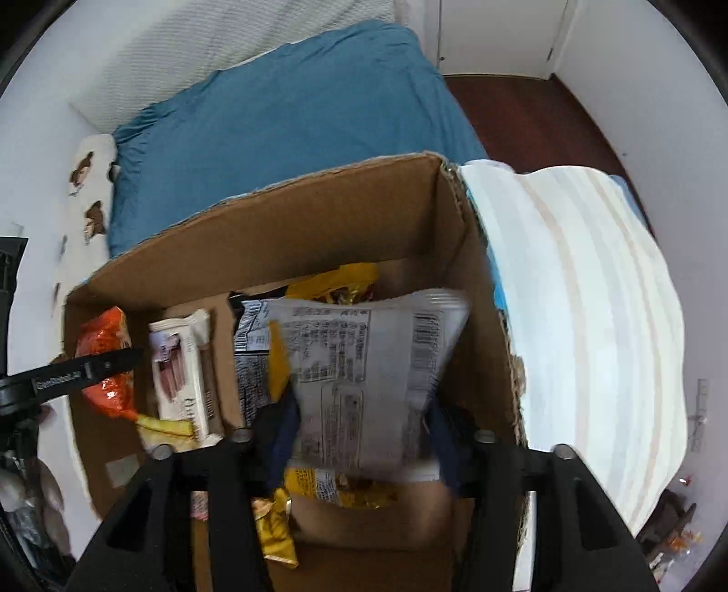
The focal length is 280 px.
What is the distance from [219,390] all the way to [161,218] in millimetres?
802

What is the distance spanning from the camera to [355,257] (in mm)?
178

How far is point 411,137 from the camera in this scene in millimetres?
596

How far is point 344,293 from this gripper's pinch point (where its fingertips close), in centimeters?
6.1

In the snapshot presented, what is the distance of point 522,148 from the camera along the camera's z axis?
105.0cm

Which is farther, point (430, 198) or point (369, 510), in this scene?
point (369, 510)

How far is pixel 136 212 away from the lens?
28.99 inches

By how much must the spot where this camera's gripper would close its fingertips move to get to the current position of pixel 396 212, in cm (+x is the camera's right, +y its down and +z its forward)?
(1.6, -8.3, 0.2)

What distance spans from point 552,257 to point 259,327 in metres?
0.21

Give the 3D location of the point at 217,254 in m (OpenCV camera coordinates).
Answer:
(-0.085, -0.032, 0.149)

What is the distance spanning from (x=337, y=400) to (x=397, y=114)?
755 millimetres

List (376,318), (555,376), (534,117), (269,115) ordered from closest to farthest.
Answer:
(376,318), (555,376), (269,115), (534,117)

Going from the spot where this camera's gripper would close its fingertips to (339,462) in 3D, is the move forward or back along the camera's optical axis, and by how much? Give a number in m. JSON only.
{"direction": "back", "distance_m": 0.022}

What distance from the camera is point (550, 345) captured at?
15.9 centimetres

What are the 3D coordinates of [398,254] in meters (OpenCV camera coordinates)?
(0.024, -0.035, 0.180)

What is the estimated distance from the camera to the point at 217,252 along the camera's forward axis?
0.481 feet

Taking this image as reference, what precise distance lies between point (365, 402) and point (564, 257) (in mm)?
175

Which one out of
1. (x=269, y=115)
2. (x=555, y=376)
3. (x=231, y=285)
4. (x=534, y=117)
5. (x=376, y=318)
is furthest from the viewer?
(x=534, y=117)

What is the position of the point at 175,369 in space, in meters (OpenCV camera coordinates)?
(-0.160, 0.052, 0.200)

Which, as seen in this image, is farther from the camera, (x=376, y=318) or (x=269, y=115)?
(x=269, y=115)

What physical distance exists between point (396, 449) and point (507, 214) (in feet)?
0.57

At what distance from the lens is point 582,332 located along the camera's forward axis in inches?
6.04

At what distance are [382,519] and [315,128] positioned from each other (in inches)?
32.68

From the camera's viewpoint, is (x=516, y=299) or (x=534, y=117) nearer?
(x=516, y=299)

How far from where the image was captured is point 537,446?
15.3 cm

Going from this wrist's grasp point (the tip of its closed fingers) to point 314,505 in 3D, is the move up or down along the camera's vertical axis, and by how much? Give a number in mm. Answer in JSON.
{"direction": "down", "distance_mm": 128}

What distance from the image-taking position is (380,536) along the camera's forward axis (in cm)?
17.8
